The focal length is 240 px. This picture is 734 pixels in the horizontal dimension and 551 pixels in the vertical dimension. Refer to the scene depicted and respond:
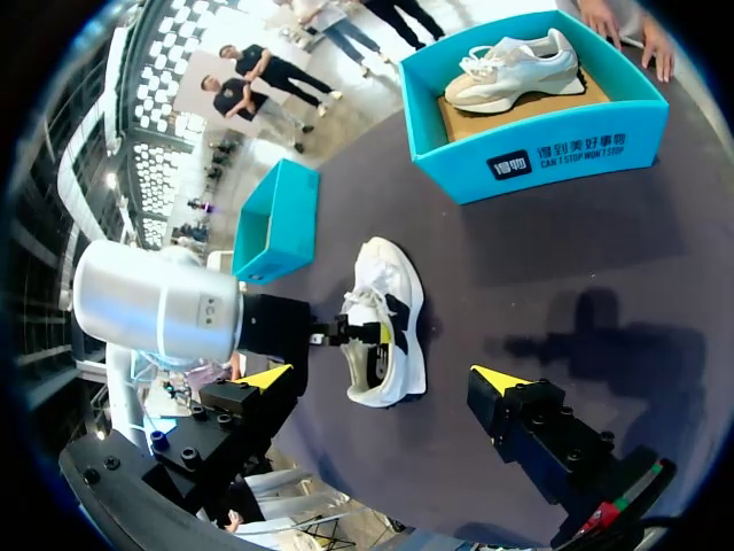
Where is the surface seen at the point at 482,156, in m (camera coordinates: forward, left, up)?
(0.248, -0.121, 0.153)

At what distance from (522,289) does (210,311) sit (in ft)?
1.209

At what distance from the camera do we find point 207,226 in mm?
5175

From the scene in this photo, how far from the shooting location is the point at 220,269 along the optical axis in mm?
2148

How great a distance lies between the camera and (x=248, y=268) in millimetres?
639

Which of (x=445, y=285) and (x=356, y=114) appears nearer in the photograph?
(x=445, y=285)

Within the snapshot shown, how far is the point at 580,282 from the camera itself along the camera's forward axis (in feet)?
0.790

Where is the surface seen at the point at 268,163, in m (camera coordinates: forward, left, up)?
(3.477, 1.969, 2.050)

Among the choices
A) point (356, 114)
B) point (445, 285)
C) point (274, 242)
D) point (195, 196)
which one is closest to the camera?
point (445, 285)

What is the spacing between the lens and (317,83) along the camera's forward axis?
7.118ft

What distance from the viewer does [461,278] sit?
361 mm

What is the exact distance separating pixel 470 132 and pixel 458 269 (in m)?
0.260

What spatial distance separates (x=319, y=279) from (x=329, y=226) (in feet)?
0.457

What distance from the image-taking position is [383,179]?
0.502 metres

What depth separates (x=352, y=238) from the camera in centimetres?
53.8

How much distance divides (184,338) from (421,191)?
43.4 centimetres

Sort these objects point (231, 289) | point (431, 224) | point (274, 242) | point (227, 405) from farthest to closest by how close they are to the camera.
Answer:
point (274, 242) > point (431, 224) > point (231, 289) > point (227, 405)

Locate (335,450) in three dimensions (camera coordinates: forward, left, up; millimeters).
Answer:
(491, 119, -422)

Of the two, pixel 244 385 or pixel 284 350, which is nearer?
pixel 244 385

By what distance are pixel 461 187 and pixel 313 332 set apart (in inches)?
11.00

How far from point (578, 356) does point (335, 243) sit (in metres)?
0.547

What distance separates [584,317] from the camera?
232mm

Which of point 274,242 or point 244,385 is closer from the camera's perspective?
point 244,385
